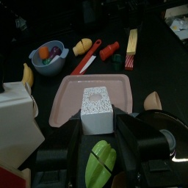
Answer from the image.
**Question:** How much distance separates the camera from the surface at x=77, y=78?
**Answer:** 15.5 in

